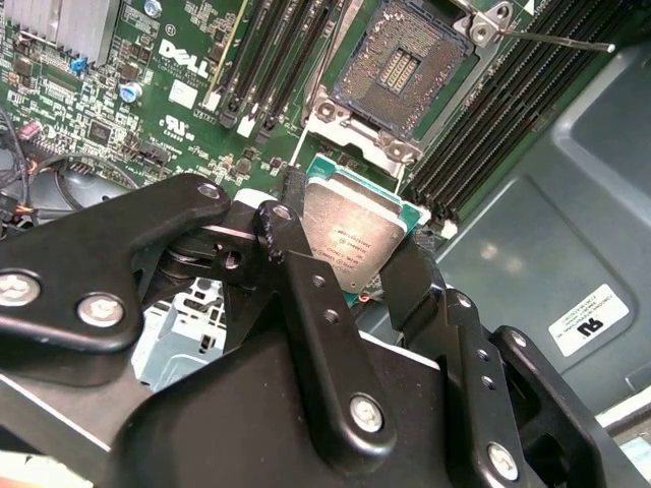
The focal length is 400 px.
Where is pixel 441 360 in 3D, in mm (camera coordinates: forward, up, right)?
(100, -30, 29)

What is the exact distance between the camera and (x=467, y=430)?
74 mm

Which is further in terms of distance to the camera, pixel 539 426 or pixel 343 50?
pixel 343 50

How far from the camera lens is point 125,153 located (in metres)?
0.238

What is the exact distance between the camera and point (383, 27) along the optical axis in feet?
0.641

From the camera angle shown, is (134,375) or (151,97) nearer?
(134,375)

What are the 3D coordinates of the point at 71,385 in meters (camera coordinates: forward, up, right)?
(0.060, -0.022, -0.038)

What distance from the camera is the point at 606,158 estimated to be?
0.614 ft

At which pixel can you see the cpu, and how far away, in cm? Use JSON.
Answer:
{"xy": [351, 239], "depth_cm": 14.8}

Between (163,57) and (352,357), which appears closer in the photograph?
(352,357)

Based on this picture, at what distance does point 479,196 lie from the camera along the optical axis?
251mm

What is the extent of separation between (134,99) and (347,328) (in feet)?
0.631

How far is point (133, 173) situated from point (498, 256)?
22.1cm

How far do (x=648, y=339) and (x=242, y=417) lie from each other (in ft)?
0.475

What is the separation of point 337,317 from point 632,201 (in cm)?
15.3

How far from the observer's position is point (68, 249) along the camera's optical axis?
0.231 ft

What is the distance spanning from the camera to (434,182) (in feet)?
0.796

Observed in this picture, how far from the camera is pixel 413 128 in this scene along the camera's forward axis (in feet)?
0.737

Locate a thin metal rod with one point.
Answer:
(554, 40)
